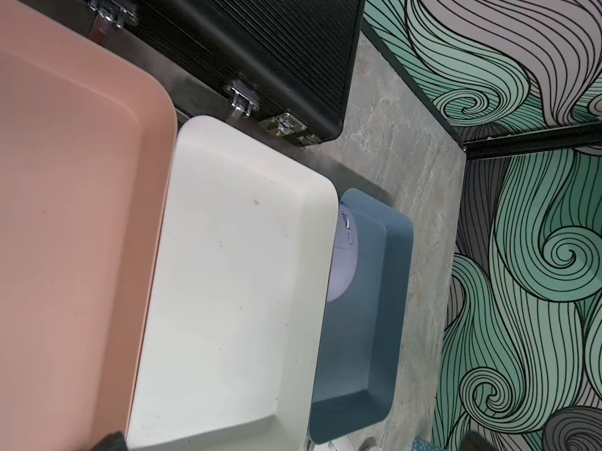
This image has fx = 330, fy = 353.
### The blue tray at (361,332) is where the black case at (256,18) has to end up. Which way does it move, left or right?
right

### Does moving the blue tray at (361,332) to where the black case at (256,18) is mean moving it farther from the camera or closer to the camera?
closer

